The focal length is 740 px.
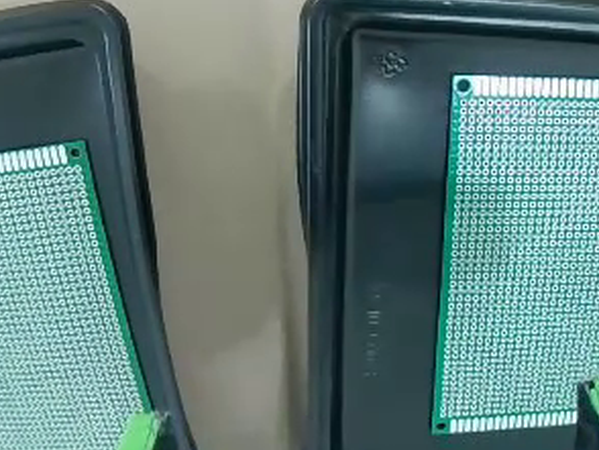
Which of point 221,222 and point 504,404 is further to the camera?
point 504,404

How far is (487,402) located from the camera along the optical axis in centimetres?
23.0

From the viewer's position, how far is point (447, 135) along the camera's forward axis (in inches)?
7.80

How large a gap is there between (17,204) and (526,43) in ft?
0.49

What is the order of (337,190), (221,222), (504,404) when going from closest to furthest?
1. (337,190)
2. (221,222)
3. (504,404)

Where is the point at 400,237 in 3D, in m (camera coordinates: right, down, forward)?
(0.029, 0.004, 0.209)

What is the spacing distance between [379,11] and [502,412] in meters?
0.14

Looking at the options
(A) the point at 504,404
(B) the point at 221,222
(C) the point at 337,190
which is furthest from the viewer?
(A) the point at 504,404

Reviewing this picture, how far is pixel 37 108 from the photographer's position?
194 millimetres

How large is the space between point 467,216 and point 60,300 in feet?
0.41

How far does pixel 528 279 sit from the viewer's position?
214 millimetres

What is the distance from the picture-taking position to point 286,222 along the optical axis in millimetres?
207

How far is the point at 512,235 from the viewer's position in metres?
0.21

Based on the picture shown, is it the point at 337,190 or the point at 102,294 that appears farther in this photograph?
the point at 102,294

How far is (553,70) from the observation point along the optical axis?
0.628ft

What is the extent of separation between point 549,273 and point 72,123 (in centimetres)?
14.6

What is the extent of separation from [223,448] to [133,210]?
10.0cm

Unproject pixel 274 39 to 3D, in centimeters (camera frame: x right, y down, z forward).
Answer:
(-0.7, -4.8, 18.9)

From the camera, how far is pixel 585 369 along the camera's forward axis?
22.6 cm

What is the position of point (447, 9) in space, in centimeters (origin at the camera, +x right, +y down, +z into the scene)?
(3.4, -5.1, 16.5)

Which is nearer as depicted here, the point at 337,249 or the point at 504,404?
the point at 337,249

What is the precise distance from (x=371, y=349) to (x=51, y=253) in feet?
0.33

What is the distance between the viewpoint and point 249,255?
0.691 feet
